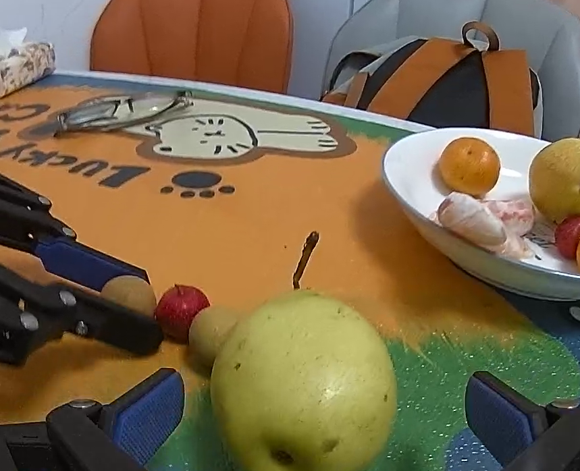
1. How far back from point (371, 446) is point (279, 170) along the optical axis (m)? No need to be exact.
0.26
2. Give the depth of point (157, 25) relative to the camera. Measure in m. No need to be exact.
1.10
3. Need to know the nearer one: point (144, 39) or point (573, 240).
point (573, 240)
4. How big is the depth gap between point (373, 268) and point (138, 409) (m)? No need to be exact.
0.17
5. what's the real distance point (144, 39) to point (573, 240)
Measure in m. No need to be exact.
1.09
